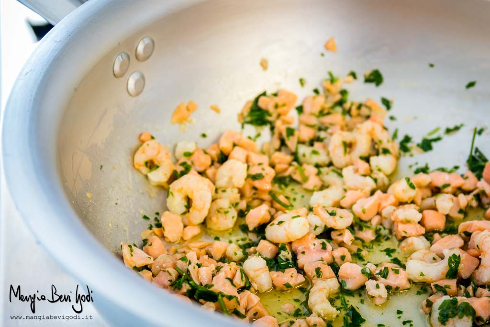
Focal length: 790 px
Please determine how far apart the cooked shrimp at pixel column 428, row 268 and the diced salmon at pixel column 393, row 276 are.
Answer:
roughly 0.02m
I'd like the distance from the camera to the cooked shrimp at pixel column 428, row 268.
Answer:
roughly 0.45m
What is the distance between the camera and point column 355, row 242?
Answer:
roughly 0.48m
